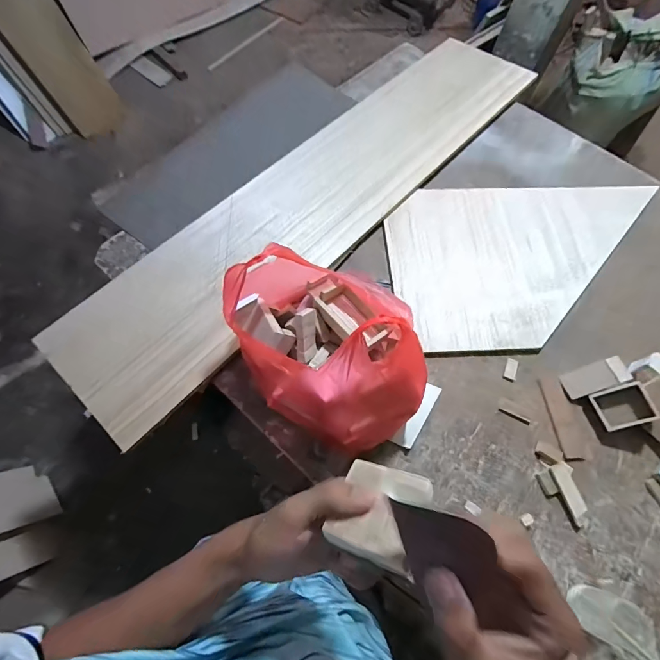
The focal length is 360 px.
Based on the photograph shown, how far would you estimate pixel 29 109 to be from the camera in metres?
1.69

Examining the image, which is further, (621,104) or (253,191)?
(621,104)

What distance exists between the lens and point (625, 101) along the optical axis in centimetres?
141.7

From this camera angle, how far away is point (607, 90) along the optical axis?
140.1cm

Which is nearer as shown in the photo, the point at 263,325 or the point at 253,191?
the point at 263,325

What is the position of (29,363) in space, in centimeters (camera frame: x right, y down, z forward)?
(-133.3, 14.9, 158.5)

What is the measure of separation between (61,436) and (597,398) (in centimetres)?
180.6

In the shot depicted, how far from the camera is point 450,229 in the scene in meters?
0.87

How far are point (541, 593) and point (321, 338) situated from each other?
46.4 cm

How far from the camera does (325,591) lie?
449mm

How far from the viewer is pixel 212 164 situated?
1.09 metres

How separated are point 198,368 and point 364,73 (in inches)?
40.93

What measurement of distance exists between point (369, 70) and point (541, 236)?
74.2cm

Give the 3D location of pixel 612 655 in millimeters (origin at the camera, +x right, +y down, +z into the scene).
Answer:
(440, 505, 555)

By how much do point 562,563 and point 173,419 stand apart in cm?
126.5

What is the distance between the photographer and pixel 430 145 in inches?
39.48

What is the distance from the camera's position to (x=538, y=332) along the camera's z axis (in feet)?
2.50

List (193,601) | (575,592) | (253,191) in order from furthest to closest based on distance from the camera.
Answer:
1. (253,191)
2. (575,592)
3. (193,601)

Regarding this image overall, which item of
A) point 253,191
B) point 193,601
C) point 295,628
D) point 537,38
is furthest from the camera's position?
point 537,38

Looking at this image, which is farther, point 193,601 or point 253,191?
point 253,191

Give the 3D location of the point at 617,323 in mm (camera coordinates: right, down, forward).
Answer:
(646, -14, 802)

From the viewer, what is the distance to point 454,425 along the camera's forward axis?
692 millimetres

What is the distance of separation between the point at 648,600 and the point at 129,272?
3.753ft
